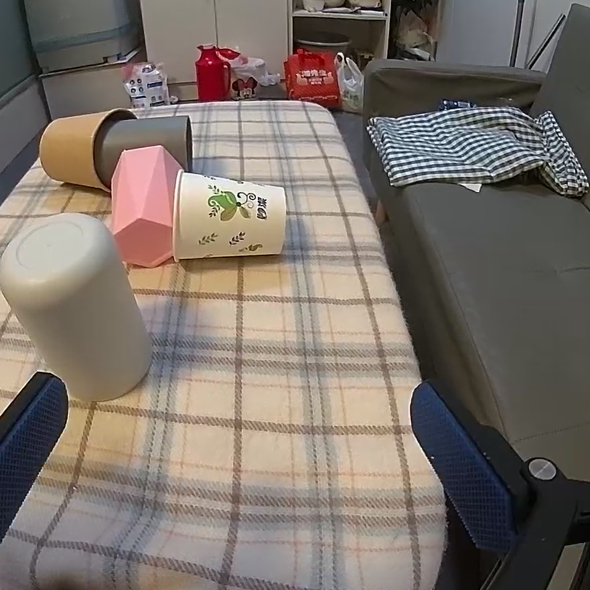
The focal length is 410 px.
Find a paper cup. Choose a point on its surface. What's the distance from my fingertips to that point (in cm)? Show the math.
Where the fingertips would meet: pixel (245, 372), depth ≈ 12.9 cm
Paper cup: pixel (220, 215), depth ≈ 29.2 cm
Ahead = object depth − fingertip depth = 29.2 − 12.9 = 16.3 cm
Right of the fingertips ≈ -1.6 cm
Down from the fingertips ≈ -6.7 cm
Straight-line distance = √(ahead² + right² + down²) = √(16.3² + (-1.6)² + (-6.7)²) = 17.7 cm
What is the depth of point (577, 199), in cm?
71.8
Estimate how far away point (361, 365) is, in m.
0.251
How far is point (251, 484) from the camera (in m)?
0.198
